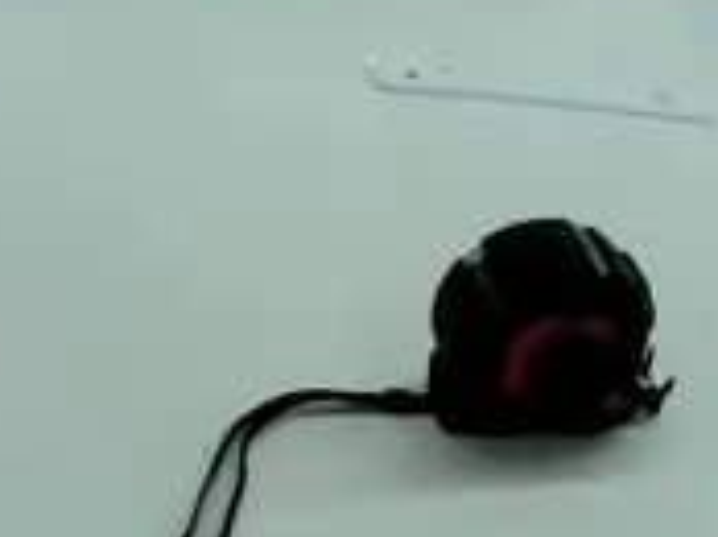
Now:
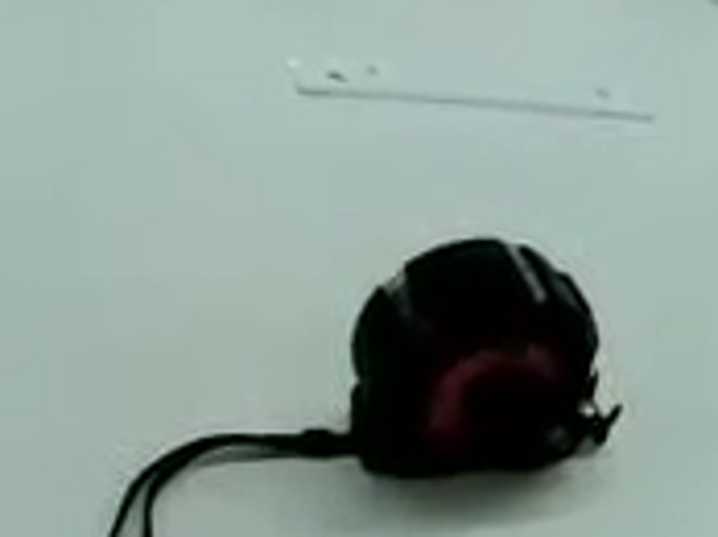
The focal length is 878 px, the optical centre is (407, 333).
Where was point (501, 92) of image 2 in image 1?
[568, 93]
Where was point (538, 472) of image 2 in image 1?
[597, 439]
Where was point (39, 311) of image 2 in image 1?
[132, 280]
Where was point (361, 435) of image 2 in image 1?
[437, 395]
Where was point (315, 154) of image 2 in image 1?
[392, 145]
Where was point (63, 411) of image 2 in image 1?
[156, 369]
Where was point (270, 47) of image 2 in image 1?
[347, 44]
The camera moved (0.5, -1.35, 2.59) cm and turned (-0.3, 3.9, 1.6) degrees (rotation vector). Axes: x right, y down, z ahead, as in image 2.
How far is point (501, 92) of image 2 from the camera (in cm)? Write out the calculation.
Match in image 1: (568, 93)
Lens distortion: too large to triangulate
Depth by eye ≈ 64.5 cm
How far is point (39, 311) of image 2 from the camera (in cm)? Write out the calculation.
Match in image 1: (132, 280)
Lens distortion: too large to triangulate
Depth by eye ≈ 35.3 cm
